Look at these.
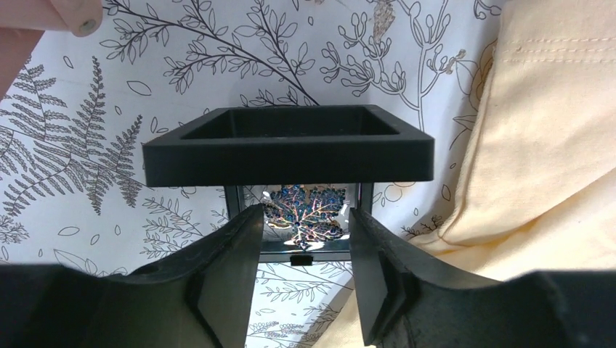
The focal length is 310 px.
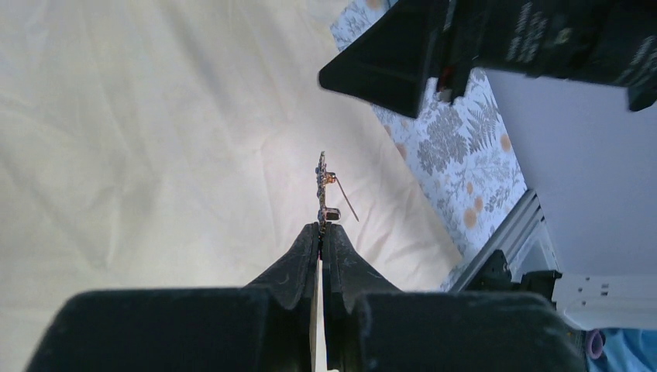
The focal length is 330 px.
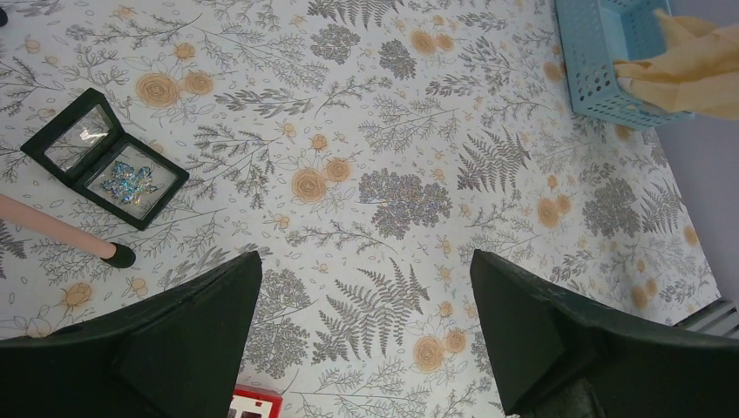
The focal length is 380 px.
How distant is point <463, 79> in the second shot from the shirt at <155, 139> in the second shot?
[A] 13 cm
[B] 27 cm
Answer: [B] 27 cm
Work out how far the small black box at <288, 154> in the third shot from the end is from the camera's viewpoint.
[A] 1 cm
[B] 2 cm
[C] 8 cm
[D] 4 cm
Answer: [C] 8 cm
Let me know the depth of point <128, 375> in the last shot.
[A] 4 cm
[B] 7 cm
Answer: [B] 7 cm
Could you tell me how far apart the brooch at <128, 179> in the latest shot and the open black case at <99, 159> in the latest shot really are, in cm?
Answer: 3 cm
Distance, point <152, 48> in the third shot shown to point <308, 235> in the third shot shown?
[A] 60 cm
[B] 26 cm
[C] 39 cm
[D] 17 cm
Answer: [B] 26 cm
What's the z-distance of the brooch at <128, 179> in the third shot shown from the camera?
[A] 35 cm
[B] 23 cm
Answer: [A] 35 cm
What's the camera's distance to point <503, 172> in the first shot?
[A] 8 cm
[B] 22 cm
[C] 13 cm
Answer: [C] 13 cm
